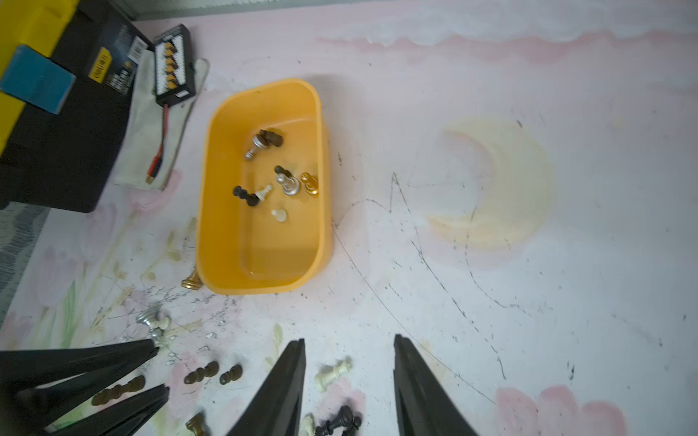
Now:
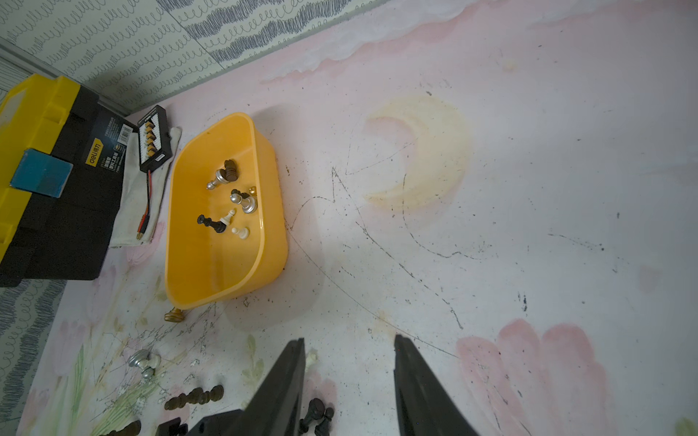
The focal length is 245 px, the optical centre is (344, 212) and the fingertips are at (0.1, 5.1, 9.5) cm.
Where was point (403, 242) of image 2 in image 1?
[460, 278]
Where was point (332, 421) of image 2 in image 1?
[359, 430]
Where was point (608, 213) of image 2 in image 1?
[677, 313]
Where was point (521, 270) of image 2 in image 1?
[576, 341]
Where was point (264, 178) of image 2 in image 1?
[326, 171]
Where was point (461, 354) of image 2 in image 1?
[499, 402]
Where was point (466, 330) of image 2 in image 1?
[509, 382]
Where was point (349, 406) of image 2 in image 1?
[377, 420]
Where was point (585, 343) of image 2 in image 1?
[621, 425]
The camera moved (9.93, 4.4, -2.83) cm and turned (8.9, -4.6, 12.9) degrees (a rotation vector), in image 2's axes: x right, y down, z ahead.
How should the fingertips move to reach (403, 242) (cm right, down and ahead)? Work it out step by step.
In image 1: (460, 278)
Lens distortion: small
With the camera's turn undone = (460, 278) rotated by (-8.9, 4.6, -12.9) degrees = (509, 291)
Disparity in x = 509 - 403 = 106 px
Pixels from centre = 509 - 344 = 165 px
Depth = (focal length × move right - pixels from centre × move ahead) / disparity = (245 × 9.93 - 165 × (-2.83)) / 106 = (2432.85 - (-466.95)) / 106 = 2899.8 / 106 = 27.4 cm
Right of the camera ≈ 6.6 cm
Down from the camera ≈ 3.1 cm
From the fingertips = (right, down, depth) - fingertips = (6.6, 3.1, 27.4) - (0.1, 5.1, 9.5) = (6.5, -2.0, 17.9) cm
Between the fingers? no
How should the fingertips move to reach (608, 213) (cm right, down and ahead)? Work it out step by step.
In image 1: (677, 313)
Lens distortion: small
With the camera's turn undone = (677, 313) rotated by (-8.9, 4.6, -12.9) degrees = (787, 280)
Disparity in x = 787 - 608 = 179 px
Pixels from centre = 787 - 344 = 443 px
Depth = (focal length × move right - pixels from centre × move ahead) / disparity = (245 × 9.93 - 443 × (-2.83)) / 179 = (2432.85 - (-1253.69)) / 179 = 3686.54 / 179 = 20.6 cm
Right of the camera = (x - centre x) × depth / focal length = (608 - 344) × 20.6 / 245 = 22.2 cm
Down from the camera = (y - centre y) × depth / focal length = (213 - 212) × 20.6 / 245 = 0.1 cm
From the fingertips = (right, down, depth) - fingertips = (22.2, 0.1, 20.6) - (0.1, 5.1, 9.5) = (22.1, -5.0, 11.1) cm
Between the fingers? no
